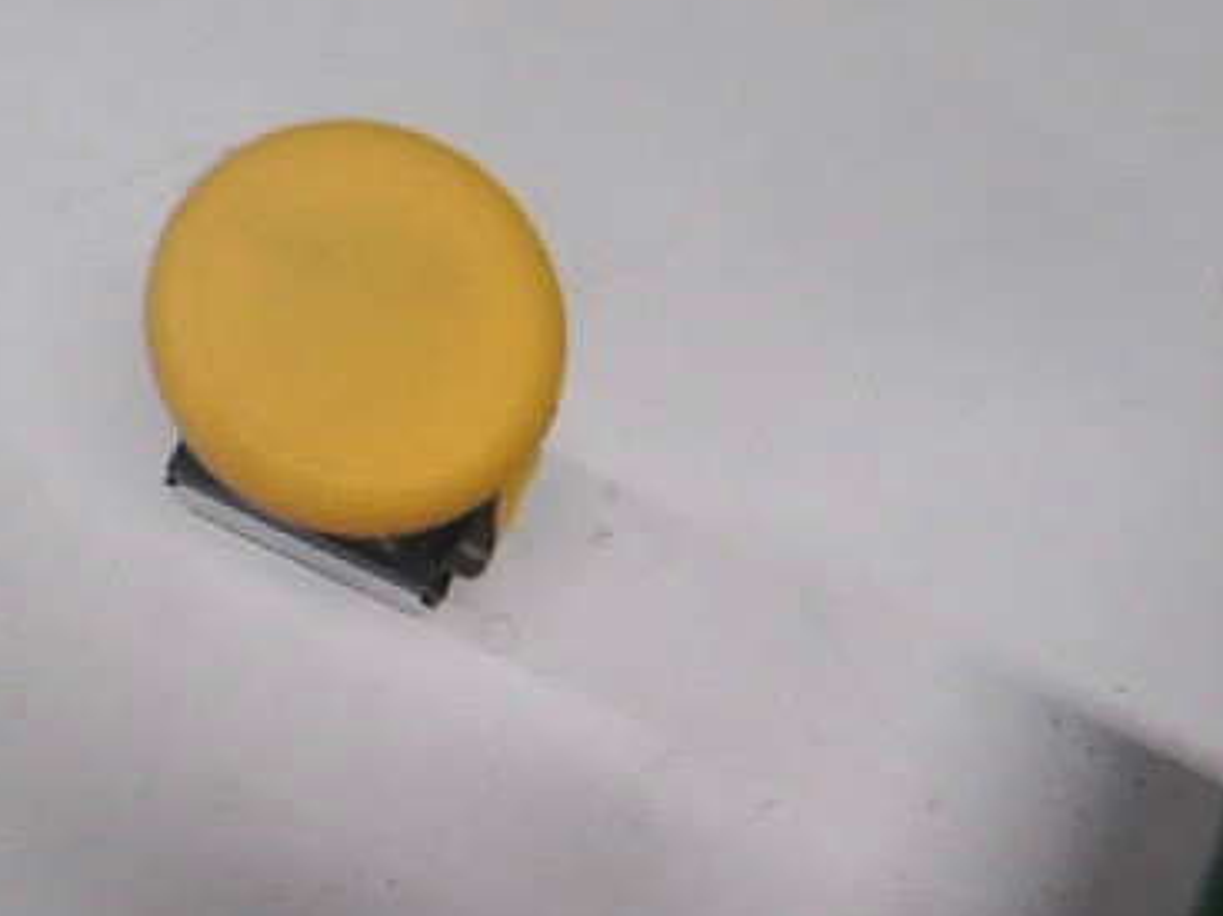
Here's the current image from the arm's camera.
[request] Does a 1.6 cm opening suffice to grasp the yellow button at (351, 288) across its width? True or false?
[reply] false
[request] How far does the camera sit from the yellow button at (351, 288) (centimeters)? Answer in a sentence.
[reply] The camera is separated from the yellow button at (351, 288) by 15.2 cm.
